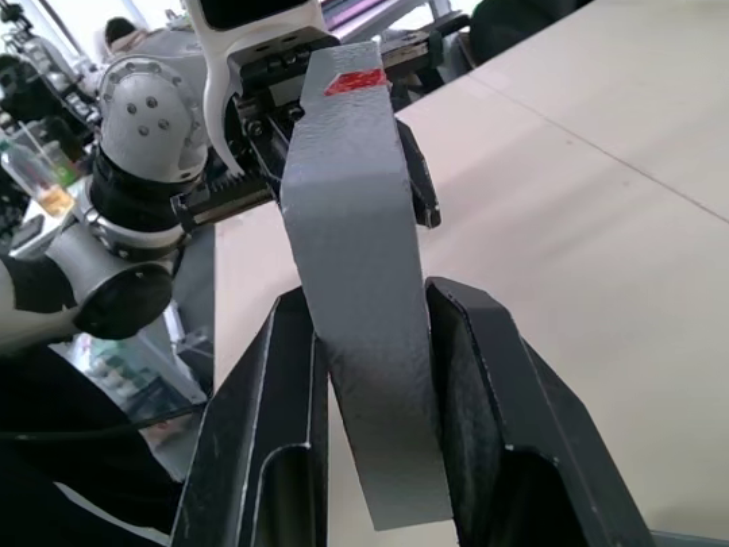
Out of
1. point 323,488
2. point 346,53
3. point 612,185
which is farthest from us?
point 612,185

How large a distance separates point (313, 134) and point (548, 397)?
2.08 inches

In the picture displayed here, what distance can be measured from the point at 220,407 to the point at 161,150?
0.731 ft

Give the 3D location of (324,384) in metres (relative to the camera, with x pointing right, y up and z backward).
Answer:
(-0.005, -0.015, -0.071)

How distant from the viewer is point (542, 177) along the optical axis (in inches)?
18.43

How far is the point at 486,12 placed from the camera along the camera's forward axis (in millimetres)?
995

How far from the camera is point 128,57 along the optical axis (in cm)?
24.2

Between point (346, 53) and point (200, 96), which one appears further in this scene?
point (200, 96)

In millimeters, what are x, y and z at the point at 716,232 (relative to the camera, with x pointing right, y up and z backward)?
(223, 26, -341)

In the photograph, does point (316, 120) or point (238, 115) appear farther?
point (238, 115)

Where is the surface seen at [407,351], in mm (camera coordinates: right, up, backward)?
(6, -11, -78)

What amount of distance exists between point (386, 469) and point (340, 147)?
53 mm

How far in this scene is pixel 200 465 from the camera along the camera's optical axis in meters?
0.06

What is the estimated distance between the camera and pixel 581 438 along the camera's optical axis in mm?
63

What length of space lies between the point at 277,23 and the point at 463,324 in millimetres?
144

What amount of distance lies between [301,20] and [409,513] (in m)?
0.16

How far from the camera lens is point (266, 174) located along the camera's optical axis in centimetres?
17.4

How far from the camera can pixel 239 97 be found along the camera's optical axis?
0.18 m

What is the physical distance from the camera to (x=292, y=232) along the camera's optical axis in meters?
0.07

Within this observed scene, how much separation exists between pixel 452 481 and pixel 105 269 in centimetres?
29.1

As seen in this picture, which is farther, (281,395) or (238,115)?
(238,115)

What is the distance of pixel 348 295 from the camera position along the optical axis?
74 millimetres

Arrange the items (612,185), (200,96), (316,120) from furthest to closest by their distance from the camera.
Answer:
(612,185), (200,96), (316,120)
